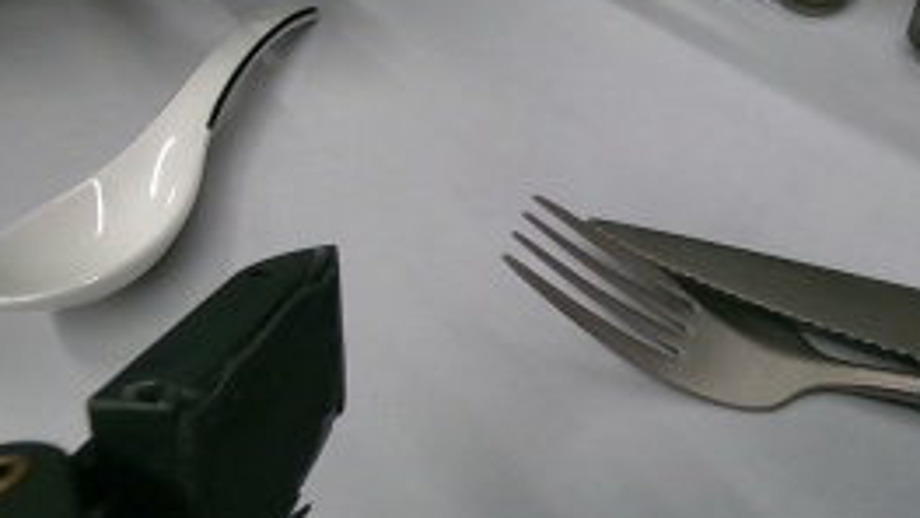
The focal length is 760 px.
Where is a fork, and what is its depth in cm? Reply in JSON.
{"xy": [711, 344], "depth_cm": 15.1}
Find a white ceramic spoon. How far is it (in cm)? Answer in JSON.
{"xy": [82, 246], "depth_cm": 18.0}
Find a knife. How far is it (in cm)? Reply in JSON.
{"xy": [876, 313], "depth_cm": 14.7}
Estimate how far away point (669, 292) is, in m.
0.16
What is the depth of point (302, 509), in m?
0.14
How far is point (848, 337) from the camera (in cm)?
14.6
